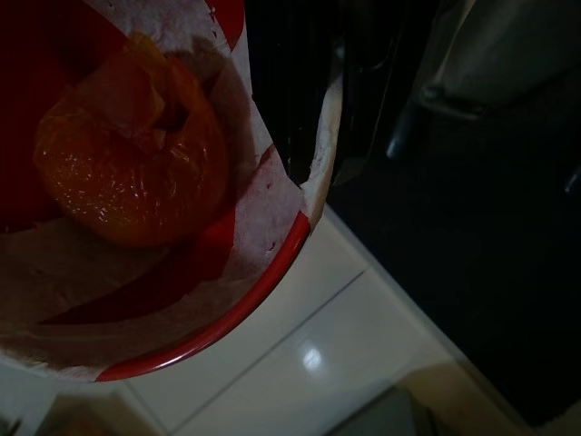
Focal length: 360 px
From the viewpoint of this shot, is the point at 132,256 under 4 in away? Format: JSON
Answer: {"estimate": false}
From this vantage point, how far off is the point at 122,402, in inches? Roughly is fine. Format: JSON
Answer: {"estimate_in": 32}
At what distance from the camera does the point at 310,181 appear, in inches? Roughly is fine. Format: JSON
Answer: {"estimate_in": 3}
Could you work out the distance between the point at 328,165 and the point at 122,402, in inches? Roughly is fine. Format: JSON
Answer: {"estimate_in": 37}
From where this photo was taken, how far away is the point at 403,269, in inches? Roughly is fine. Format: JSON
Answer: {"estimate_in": 26}
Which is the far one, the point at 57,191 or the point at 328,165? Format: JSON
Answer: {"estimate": "point at 57,191"}
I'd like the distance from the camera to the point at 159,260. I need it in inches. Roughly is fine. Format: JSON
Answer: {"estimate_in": 7}
